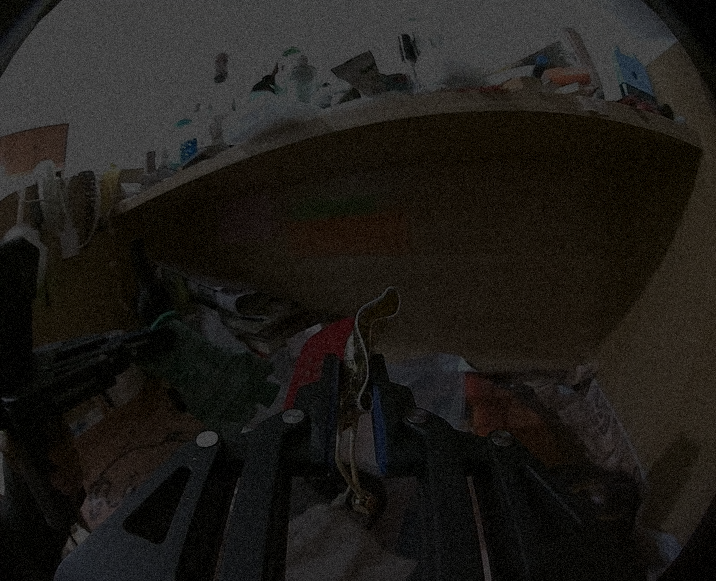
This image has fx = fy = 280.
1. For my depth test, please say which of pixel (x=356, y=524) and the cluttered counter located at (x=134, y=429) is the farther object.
The cluttered counter located at (x=134, y=429)
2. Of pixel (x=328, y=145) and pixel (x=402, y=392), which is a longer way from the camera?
Pixel (x=328, y=145)
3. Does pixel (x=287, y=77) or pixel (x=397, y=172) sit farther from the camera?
Pixel (x=397, y=172)
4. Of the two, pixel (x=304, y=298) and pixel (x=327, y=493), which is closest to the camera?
Pixel (x=327, y=493)
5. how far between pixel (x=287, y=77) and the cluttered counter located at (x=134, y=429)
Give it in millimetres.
582 millimetres
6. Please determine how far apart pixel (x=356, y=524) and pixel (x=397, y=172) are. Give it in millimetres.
408 millimetres
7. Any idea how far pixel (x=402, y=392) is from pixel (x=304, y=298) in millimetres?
414 millimetres
